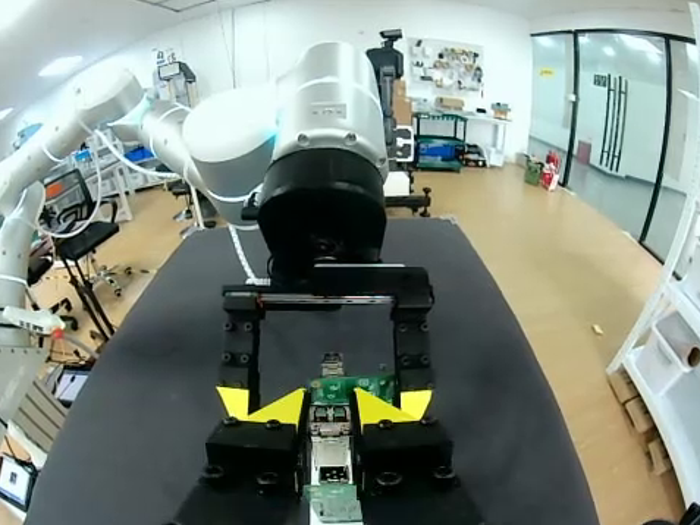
1. Relative to the camera, is the surface at (392, 393) nearer than the surface at (182, 43)? Return a boolean.
true
2. How far away does the surface at (420, 147) sit from the point where this was shot, in feet? Reply in plain English.
I'd estimate 11.7 ft.
3. what depth is the surface at (172, 225) at
Answer in feet. Reply in plain English.
Maybe 8.9 ft.
4. Length of the straight line joining the surface at (172, 225) and the surface at (182, 43), in feet? Reply in plain English.
~8.6 ft
5. Compute the depth of the surface at (201, 38) in camera coordinates. Answer in feet. Reply in plain English.
9.5 ft, roughly.
6. What is the distance between the camera and the surface at (526, 110), in feet? Reply in plain English.
The depth is 11.8 ft.
7. Estimate depth: the surface at (605, 211). Answer in feet. Reply in plain English.
Maybe 8.8 ft.
